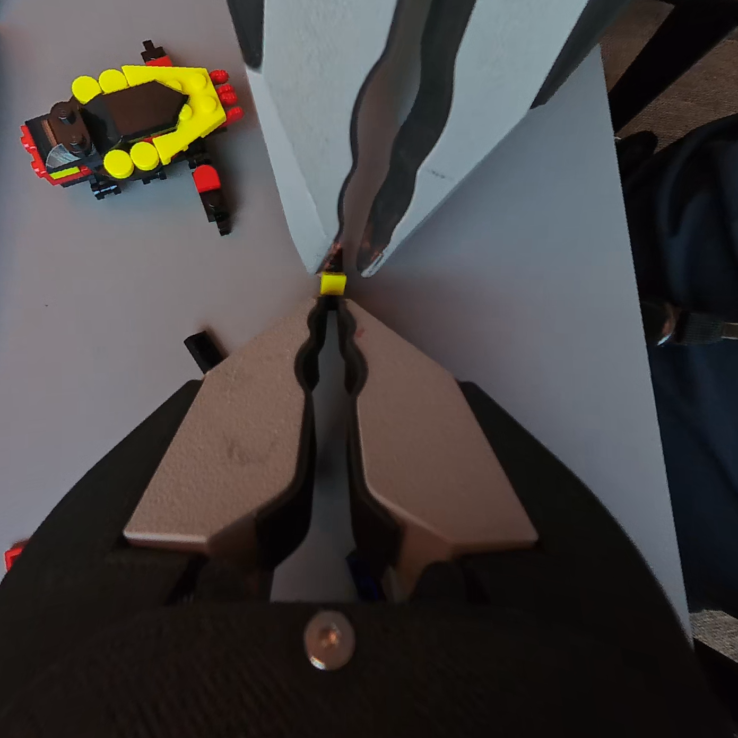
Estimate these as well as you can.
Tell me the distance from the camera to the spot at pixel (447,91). ~9.1 cm
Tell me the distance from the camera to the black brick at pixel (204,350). ~13.7 cm
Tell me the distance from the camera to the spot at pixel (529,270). ~18.0 cm
